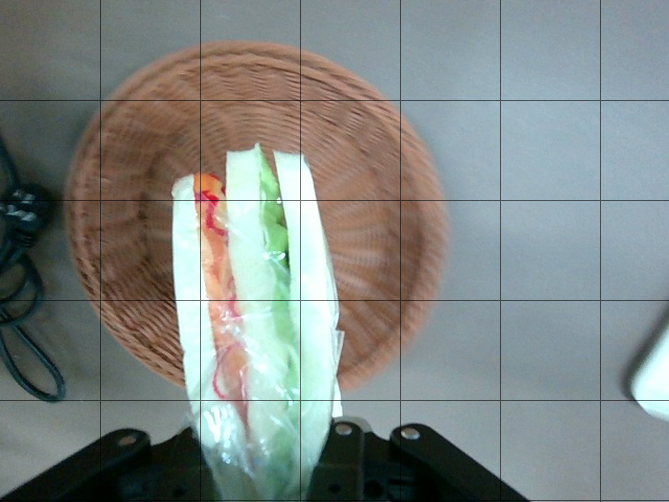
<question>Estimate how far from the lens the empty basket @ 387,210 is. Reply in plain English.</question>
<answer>The depth of the empty basket @ 387,210 is 33.5 cm.</answer>
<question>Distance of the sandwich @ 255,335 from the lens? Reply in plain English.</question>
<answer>The distance between the lens and the sandwich @ 255,335 is 11.0 cm.</answer>
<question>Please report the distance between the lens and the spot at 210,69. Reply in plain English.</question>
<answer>From where the picture was taken, the spot at 210,69 is about 28.9 cm away.</answer>
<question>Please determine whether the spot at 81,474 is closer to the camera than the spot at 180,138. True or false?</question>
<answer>True</answer>
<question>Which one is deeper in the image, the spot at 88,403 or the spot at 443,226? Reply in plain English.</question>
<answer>Comparing how far the spot at 443,226 and the spot at 88,403 are from the camera, the farther is the spot at 88,403.</answer>
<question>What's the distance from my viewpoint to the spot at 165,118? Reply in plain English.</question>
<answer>Measured from the camera, the spot at 165,118 is 31.1 cm away.</answer>
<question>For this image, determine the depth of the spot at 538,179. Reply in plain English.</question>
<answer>The camera depth at the spot at 538,179 is 34.3 cm.</answer>
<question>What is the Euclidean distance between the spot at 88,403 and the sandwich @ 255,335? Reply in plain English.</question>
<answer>distance from the spot at 88,403 to the sandwich @ 255,335 is roughly 40.4 cm</answer>
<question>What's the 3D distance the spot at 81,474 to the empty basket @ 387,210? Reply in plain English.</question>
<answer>The segment joining the spot at 81,474 and the empty basket @ 387,210 has a length of 27.5 cm.</answer>
